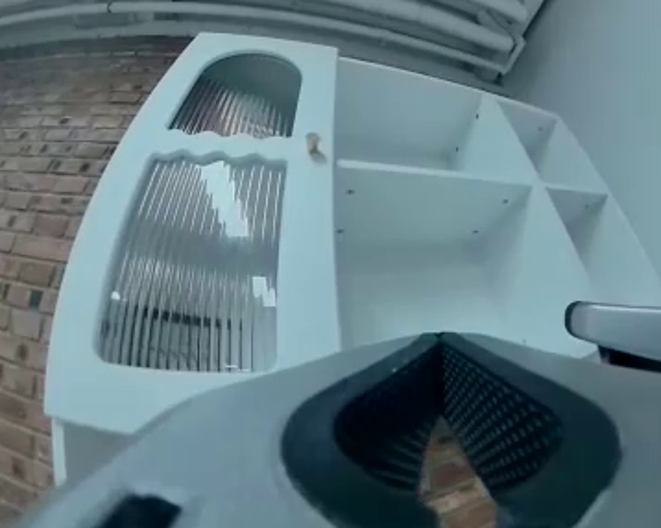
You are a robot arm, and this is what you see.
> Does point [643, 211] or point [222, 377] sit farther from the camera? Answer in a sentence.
That's point [643, 211].
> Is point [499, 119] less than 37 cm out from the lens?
no
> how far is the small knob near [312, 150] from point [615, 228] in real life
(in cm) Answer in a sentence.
It comes to 71.8 cm.
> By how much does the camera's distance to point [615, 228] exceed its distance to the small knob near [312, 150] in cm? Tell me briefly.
7.9 cm behind.
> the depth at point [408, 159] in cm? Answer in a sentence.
I'd say 72.8 cm.
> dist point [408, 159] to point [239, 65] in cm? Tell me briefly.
Looks like 49.4 cm.
